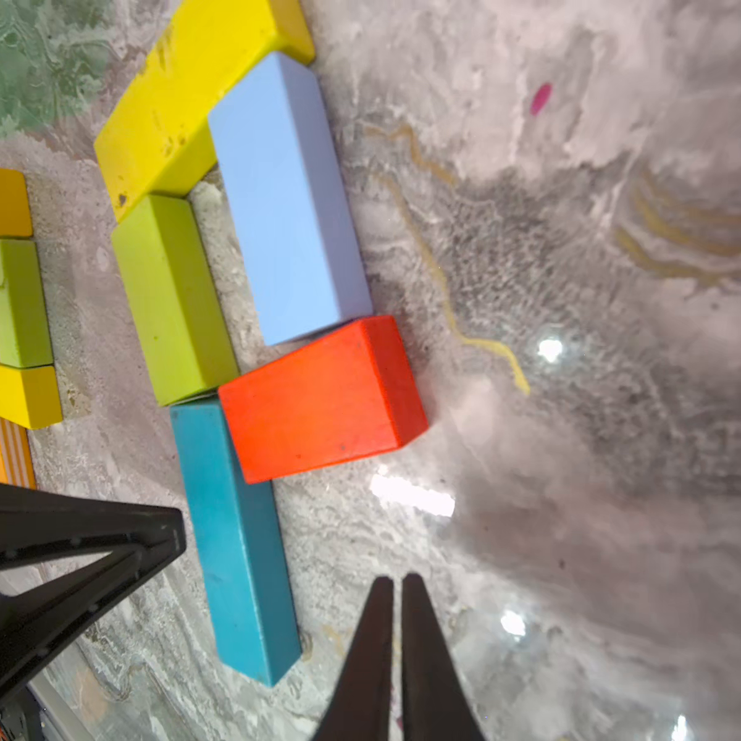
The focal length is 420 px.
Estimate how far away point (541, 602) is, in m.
0.098
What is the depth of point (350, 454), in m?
0.102
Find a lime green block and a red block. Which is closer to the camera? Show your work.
Lime green block: pixel (155, 238), depth ≈ 13.3 cm
Red block: pixel (328, 407), depth ≈ 10.4 cm
Compare the depths: 10.4 < 13.3
Closer: red block
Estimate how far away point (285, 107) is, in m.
0.096
